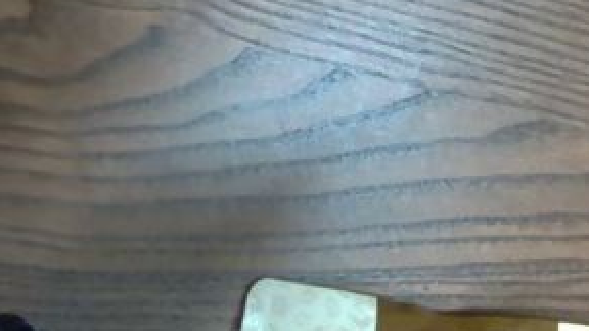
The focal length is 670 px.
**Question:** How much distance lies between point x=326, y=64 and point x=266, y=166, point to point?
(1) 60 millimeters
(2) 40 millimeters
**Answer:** (2) 40 millimeters

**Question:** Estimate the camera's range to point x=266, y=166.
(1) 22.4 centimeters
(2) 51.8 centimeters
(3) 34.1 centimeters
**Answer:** (1) 22.4 centimeters

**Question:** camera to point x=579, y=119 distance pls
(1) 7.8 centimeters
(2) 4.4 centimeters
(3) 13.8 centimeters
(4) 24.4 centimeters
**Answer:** (4) 24.4 centimeters

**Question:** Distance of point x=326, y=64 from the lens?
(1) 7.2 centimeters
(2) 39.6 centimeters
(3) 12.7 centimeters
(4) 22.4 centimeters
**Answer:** (4) 22.4 centimeters

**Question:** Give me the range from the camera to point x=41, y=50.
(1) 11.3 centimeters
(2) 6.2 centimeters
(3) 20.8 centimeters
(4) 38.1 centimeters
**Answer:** (3) 20.8 centimeters

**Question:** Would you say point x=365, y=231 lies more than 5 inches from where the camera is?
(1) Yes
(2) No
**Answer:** (1) Yes

